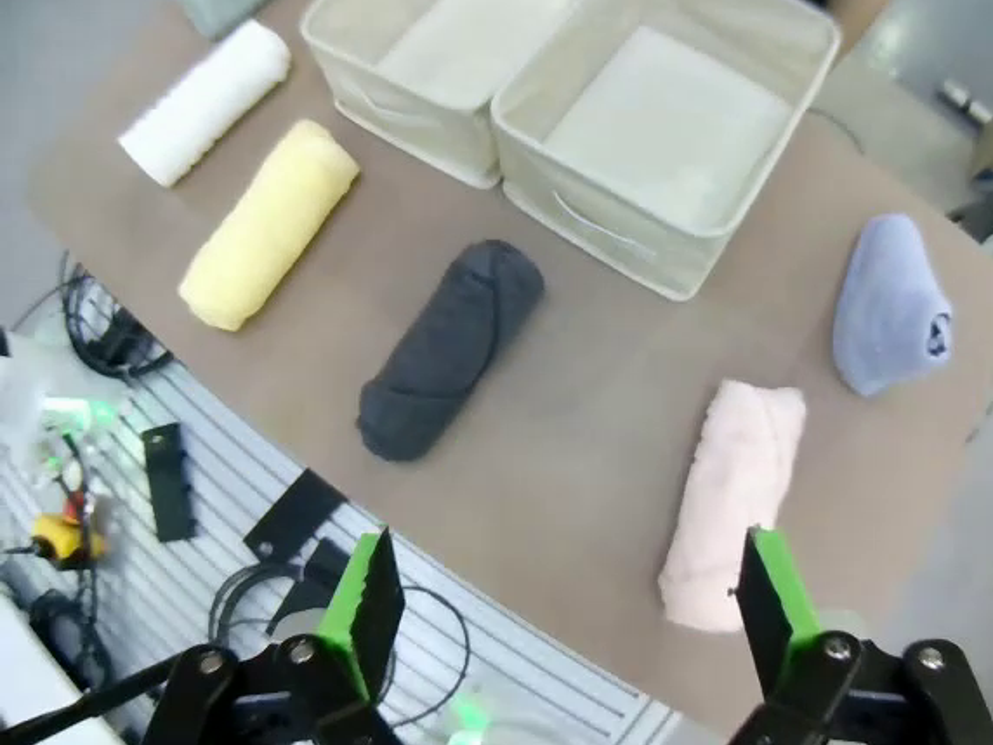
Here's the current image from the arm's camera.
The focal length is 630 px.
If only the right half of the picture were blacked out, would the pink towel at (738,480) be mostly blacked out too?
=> Yes.
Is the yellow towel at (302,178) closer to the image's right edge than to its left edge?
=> No.
